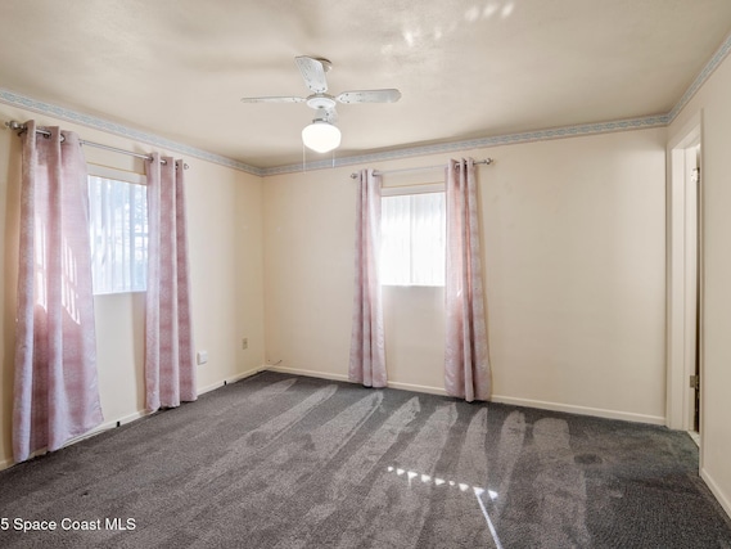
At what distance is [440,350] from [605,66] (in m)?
2.56

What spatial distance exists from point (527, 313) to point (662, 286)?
3.27ft

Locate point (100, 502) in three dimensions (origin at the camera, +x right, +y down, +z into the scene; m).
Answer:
(-1.45, 1.24, 2.11)

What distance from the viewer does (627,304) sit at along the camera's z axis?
9.80ft

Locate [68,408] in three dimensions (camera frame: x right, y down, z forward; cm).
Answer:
(-210, 95, 273)

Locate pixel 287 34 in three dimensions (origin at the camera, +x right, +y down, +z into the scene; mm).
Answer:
(-371, -1142, 1813)

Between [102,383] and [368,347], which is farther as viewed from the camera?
[368,347]

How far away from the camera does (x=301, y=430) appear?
2953 mm

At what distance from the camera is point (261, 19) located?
1.71m

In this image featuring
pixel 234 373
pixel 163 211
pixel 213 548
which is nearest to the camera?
pixel 213 548

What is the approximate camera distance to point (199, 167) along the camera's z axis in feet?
12.4

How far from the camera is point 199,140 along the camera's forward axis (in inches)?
137

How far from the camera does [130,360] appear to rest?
3.19m

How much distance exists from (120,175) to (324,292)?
7.07 ft

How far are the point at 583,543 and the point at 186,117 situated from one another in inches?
141

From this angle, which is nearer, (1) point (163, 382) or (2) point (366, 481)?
(2) point (366, 481)

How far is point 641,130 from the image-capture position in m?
2.90

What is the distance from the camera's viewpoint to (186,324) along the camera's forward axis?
138 inches

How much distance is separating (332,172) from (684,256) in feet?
10.5

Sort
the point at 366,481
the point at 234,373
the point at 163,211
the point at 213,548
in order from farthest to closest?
the point at 234,373 > the point at 163,211 > the point at 366,481 > the point at 213,548

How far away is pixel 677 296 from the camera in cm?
276

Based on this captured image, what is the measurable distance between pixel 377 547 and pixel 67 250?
8.95 feet

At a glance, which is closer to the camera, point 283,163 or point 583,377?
point 583,377
